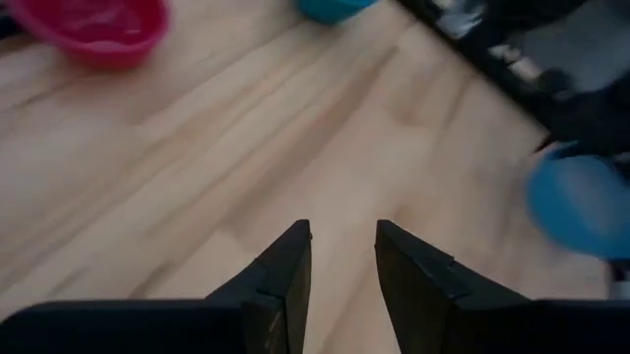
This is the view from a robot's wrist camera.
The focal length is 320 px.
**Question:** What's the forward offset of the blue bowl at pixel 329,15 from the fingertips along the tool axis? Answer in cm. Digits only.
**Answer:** 40.7

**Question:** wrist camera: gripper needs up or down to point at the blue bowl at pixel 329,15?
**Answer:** up

